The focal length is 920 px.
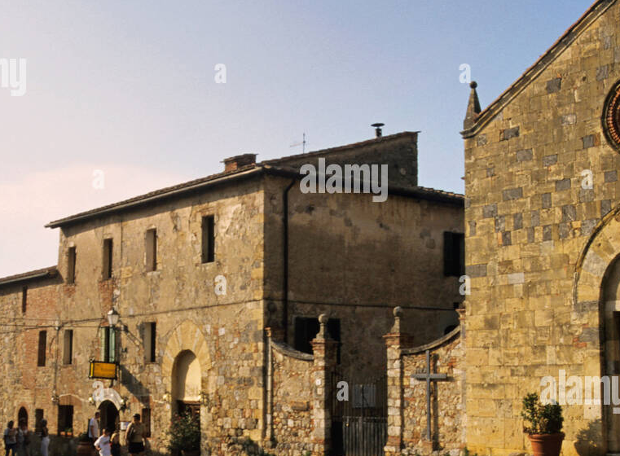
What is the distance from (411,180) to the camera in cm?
2819

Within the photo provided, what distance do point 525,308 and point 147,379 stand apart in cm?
1400

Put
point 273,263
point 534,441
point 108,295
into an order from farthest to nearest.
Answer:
point 108,295 → point 273,263 → point 534,441

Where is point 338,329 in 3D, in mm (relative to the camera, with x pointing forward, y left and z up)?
(25175, -785, -2779)

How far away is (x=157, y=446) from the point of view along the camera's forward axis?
27143 millimetres

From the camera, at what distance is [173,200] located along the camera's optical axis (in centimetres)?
2793

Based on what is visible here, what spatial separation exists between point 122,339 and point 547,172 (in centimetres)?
1651

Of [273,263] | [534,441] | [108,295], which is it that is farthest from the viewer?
[108,295]

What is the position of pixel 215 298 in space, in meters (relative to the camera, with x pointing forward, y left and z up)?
(25.68, 2.62, -1.96)

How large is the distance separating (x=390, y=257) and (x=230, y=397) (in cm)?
605

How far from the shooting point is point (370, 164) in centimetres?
2683

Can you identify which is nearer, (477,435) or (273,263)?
(477,435)

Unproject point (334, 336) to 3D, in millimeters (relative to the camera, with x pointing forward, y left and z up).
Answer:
(25166, -673, -2978)

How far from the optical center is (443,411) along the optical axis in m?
19.3

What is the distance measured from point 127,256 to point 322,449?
36.3 feet

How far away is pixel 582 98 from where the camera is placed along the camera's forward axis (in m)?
17.4

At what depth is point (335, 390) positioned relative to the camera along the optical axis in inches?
874

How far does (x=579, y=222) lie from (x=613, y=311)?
5.78 ft

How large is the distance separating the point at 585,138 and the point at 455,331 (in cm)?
480

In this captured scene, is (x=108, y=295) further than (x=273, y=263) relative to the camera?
Yes

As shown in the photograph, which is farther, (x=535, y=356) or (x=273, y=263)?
(x=273, y=263)

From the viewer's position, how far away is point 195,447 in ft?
84.4

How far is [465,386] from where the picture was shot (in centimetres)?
1882
